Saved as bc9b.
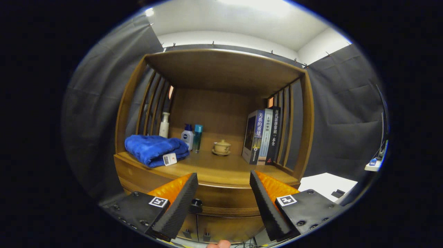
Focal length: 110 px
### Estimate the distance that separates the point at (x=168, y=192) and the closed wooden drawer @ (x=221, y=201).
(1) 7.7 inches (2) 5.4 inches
(1)

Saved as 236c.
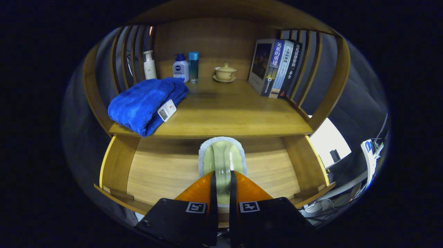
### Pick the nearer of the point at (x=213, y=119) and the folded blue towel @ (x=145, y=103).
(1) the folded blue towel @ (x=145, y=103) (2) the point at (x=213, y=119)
(1)

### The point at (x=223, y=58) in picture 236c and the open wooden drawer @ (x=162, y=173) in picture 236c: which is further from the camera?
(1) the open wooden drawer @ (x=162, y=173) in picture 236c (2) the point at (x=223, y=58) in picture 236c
(2)

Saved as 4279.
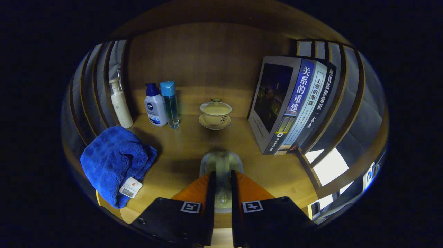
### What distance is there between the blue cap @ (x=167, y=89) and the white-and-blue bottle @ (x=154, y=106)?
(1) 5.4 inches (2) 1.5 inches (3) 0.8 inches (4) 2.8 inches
(4)

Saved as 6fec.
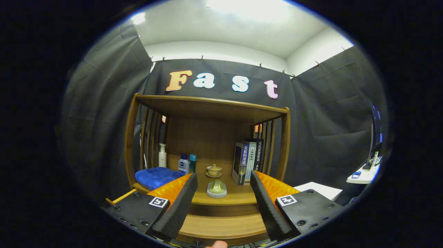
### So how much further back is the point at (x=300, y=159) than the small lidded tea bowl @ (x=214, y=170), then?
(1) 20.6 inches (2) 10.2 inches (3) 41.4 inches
(1)

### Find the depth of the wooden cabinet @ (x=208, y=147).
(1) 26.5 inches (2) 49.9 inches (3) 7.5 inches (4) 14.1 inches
(1)

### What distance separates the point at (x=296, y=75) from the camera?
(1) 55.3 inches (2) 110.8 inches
(1)

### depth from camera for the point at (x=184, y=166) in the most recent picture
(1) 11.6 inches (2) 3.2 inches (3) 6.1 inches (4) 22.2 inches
(4)

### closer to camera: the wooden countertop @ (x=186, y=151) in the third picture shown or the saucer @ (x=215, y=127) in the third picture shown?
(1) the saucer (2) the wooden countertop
(2)

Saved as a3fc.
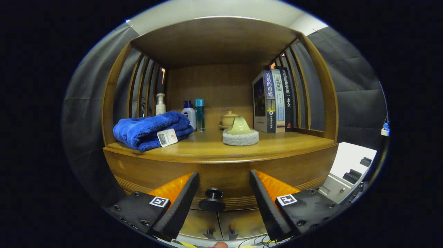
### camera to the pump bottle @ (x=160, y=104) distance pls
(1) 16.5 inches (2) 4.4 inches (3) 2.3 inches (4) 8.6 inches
(1)

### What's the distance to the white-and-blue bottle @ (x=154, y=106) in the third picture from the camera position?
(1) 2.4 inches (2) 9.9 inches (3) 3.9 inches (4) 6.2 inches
(2)

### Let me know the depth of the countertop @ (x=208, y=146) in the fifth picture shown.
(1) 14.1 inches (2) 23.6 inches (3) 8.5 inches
(3)

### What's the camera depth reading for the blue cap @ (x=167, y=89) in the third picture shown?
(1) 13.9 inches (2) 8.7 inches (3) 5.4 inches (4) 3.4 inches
(2)

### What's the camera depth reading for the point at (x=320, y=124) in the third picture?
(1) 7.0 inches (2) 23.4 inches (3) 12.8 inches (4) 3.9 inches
(1)

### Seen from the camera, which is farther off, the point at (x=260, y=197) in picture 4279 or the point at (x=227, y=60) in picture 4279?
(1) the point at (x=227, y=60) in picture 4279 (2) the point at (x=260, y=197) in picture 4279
(1)

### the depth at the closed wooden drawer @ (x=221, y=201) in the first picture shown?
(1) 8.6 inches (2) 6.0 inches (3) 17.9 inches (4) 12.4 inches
(1)

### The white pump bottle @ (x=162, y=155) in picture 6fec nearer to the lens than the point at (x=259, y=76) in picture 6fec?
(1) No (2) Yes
(2)

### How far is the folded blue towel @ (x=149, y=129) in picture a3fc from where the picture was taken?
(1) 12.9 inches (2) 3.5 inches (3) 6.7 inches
(3)

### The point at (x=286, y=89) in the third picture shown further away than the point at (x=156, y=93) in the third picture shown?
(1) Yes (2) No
(2)

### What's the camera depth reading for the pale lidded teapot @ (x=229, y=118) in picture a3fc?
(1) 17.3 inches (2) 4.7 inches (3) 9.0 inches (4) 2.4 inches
(1)

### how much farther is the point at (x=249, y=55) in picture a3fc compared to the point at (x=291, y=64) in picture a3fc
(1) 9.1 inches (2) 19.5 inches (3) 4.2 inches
(3)

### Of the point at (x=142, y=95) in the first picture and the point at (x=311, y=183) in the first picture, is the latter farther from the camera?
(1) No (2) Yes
(1)

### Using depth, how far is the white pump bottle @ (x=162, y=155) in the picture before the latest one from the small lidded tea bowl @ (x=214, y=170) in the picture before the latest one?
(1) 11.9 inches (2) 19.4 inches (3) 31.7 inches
(1)

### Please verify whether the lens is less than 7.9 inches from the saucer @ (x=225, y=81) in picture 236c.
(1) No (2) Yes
(1)

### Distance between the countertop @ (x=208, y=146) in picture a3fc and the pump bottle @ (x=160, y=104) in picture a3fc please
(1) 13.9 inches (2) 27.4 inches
(1)

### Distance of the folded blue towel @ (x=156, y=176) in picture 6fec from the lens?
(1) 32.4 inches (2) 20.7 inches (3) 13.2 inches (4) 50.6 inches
(3)

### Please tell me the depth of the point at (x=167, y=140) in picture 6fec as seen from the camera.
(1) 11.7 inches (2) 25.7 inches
(2)

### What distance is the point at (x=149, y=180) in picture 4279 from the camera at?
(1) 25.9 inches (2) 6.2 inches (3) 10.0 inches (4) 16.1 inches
(2)

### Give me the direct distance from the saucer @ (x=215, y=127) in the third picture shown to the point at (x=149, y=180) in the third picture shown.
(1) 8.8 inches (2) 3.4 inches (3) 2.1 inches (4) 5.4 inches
(1)

